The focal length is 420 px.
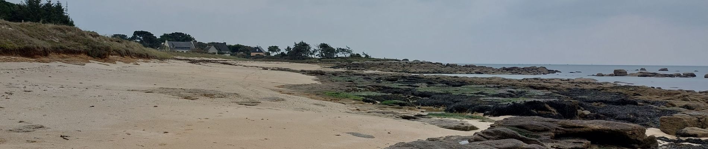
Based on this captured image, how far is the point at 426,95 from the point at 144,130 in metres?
11.2

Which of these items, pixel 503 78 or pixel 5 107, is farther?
pixel 503 78

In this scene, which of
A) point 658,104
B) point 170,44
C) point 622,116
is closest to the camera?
point 622,116

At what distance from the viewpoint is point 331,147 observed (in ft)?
15.8

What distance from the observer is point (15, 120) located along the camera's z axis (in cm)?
507

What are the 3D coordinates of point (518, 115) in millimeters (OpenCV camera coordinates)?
(3854, 967, 9852)

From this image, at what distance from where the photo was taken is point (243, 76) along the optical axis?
18062 mm

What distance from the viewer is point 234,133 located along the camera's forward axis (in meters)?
5.26

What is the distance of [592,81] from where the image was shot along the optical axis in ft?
90.6

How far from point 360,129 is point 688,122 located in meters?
6.04

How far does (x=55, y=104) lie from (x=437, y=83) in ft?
56.9

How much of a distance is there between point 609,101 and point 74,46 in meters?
18.9

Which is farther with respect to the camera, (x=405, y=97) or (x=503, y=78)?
(x=503, y=78)

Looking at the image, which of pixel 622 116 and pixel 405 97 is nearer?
pixel 622 116

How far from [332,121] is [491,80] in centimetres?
1953

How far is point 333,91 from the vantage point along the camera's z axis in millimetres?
14883

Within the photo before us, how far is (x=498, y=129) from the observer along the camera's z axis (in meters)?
5.70

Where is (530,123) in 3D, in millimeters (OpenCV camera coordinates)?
(2721, 752, 6484)

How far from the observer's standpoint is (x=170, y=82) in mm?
12195

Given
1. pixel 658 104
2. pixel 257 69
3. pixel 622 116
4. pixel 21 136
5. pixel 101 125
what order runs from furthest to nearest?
pixel 257 69
pixel 658 104
pixel 622 116
pixel 101 125
pixel 21 136

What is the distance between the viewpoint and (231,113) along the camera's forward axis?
6949 millimetres

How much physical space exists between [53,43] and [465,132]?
15123 millimetres

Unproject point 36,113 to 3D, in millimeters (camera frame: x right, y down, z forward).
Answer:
(-4259, 527, 5625)
